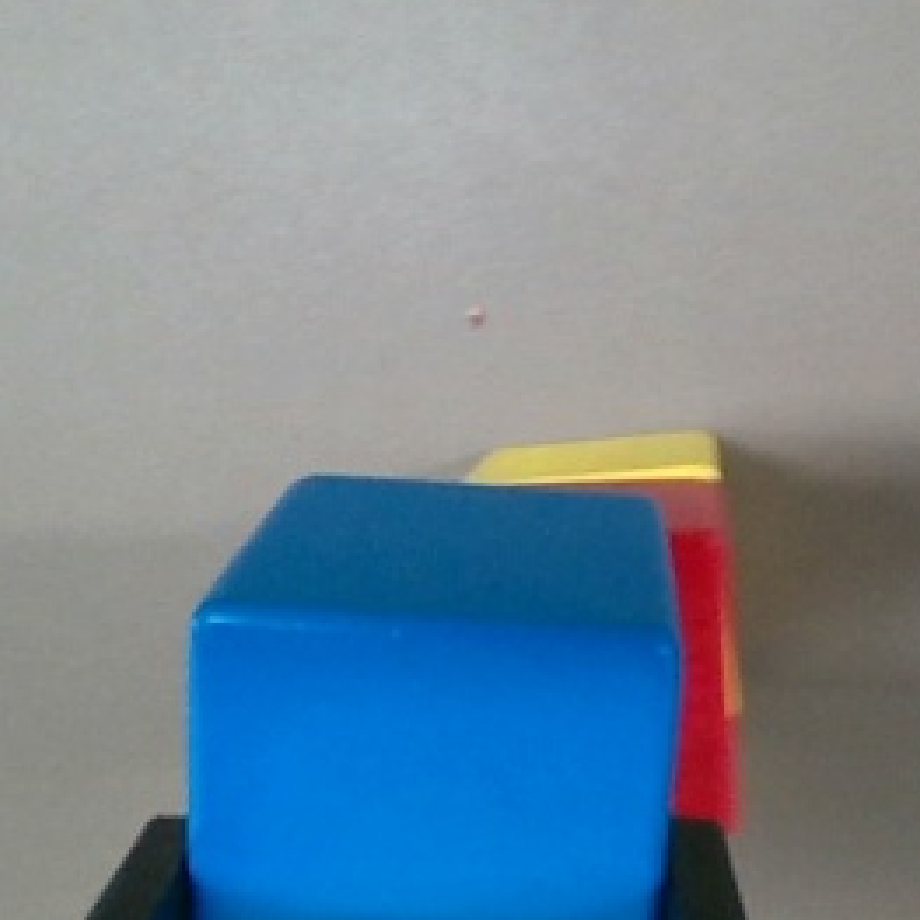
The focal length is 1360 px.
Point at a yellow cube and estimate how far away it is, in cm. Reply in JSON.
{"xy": [610, 463], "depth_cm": 28.0}
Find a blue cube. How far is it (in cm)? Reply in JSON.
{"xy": [435, 767], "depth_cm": 13.4}
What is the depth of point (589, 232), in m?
0.293
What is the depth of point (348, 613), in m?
0.135
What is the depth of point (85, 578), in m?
0.316
